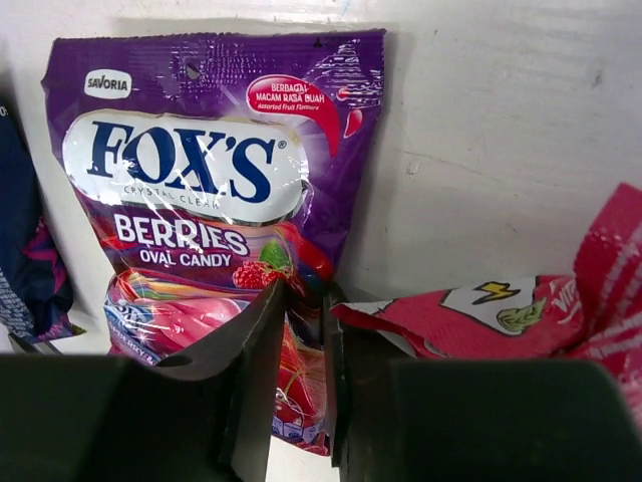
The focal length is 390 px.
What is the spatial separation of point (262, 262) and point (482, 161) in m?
0.073

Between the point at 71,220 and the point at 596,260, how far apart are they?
1.016 feet

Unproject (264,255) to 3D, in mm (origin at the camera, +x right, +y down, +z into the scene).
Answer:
(-19, 3, 129)

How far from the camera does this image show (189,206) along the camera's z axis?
129 millimetres

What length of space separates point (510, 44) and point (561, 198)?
3.7 cm

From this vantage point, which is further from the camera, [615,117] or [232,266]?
[232,266]

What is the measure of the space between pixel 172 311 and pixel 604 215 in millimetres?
145

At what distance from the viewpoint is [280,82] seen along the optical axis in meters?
0.111

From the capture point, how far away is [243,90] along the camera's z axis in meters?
0.115

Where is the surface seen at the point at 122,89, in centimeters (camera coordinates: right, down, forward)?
(-6.6, -5.2, 13.0)

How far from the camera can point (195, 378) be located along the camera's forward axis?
5.8cm

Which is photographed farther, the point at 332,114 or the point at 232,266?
the point at 232,266

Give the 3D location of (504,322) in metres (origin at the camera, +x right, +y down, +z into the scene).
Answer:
(0.040, 0.017, 0.085)

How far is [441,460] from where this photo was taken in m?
0.030

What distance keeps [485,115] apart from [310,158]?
0.047 meters

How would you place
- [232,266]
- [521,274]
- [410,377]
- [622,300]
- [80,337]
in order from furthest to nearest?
[80,337], [232,266], [521,274], [622,300], [410,377]

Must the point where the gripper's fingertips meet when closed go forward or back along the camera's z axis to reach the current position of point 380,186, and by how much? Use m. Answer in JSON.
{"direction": "back", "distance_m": 0.030}

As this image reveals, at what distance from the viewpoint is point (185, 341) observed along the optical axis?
163mm

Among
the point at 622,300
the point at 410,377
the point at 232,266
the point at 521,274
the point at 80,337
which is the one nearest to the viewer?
the point at 410,377

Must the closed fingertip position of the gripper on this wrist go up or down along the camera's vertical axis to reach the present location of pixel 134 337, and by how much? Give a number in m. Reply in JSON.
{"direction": "down", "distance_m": 0.024}

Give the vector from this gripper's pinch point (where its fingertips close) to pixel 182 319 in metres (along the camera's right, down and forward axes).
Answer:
(-0.049, 0.013, 0.007)

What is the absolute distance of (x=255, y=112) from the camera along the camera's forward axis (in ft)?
0.378

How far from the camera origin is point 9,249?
0.277 m

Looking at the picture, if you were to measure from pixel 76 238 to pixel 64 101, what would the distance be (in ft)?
0.576

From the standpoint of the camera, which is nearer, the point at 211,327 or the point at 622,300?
the point at 622,300

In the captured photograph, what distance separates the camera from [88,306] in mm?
324

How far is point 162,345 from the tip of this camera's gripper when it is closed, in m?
0.071
